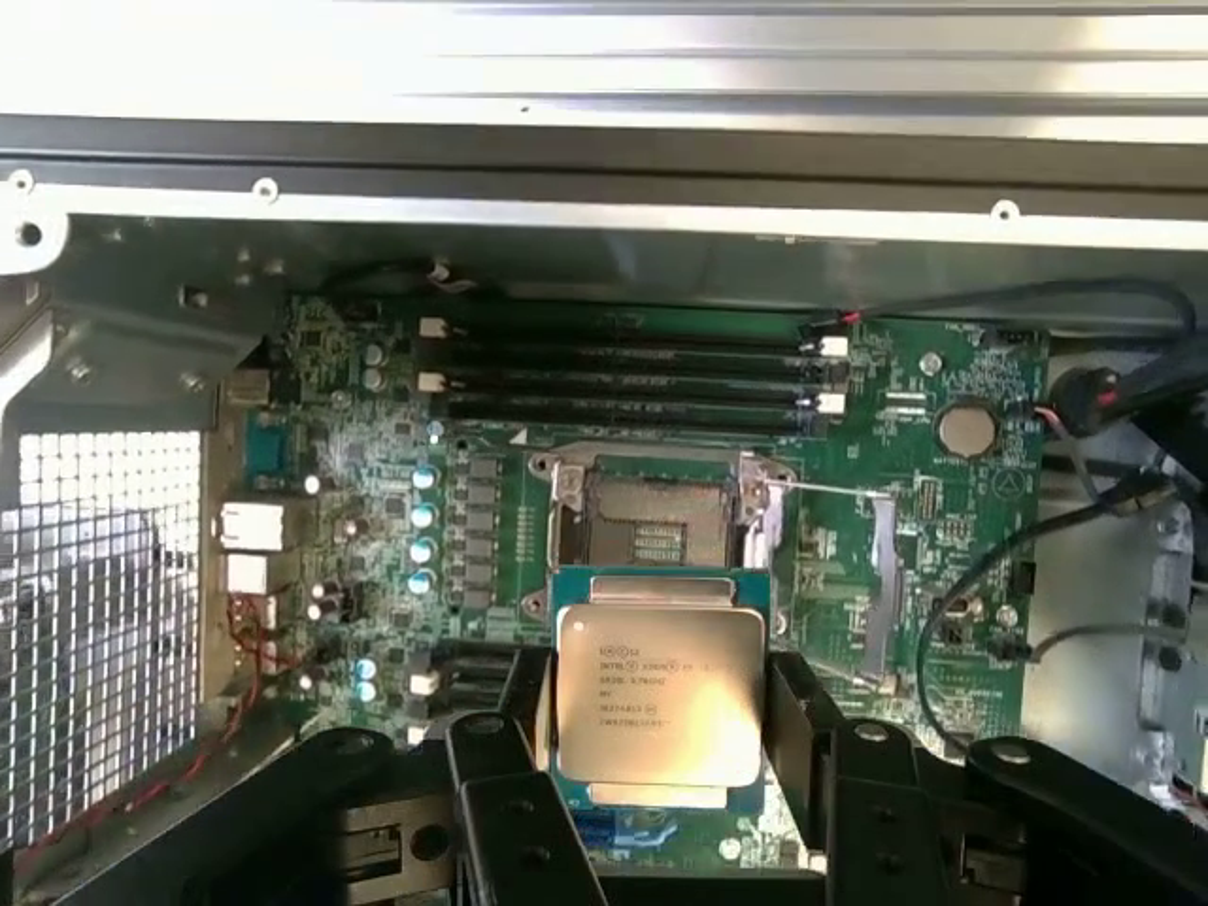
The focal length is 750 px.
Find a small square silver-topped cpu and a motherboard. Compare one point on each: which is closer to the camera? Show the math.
Small square silver-topped cpu: pixel (661, 684), depth ≈ 14.0 cm
Motherboard: pixel (459, 457), depth ≈ 29.7 cm
Comparison: 14.0 < 29.7
Closer to the camera: small square silver-topped cpu
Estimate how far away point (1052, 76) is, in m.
0.130
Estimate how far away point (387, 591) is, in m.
0.302
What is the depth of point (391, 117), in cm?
13.9
